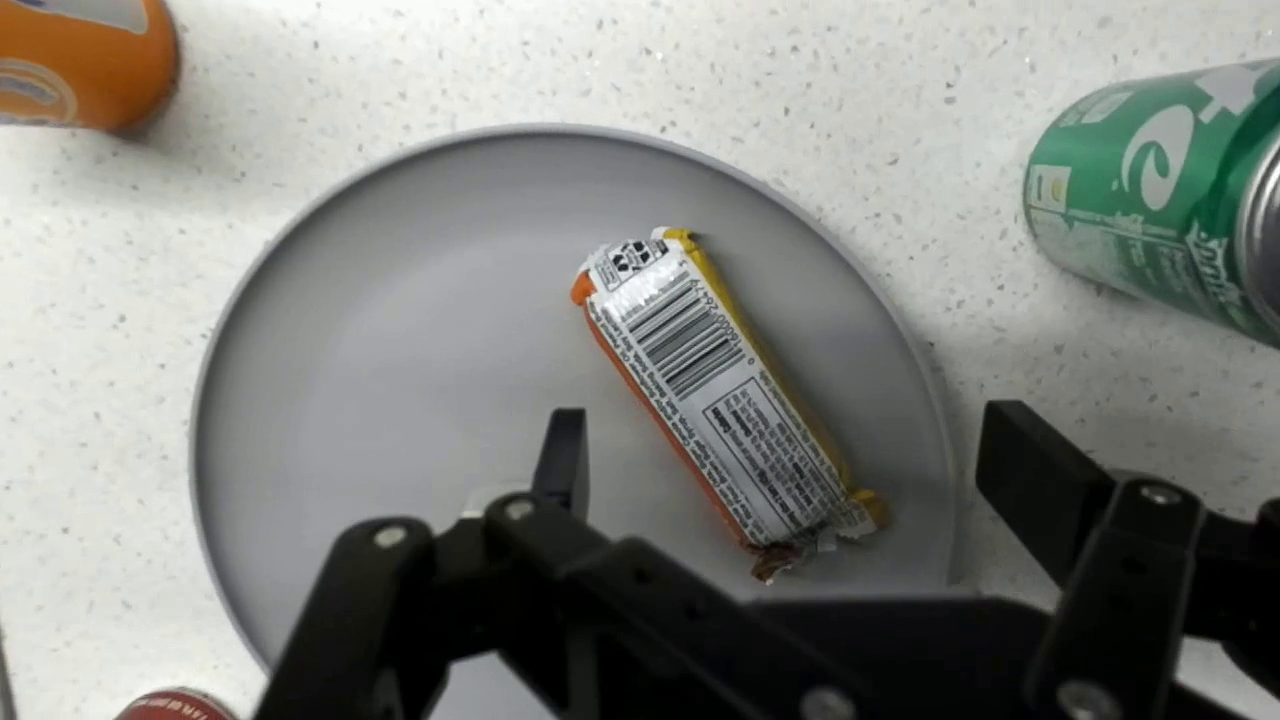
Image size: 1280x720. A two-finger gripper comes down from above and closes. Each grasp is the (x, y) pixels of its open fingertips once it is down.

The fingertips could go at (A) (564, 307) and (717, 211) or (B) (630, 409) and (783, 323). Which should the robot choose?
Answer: B

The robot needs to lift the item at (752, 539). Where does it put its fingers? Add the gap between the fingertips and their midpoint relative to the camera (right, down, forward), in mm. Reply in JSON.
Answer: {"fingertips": [[650, 448], [817, 353]], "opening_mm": 64, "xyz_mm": [28, 17, 240]}

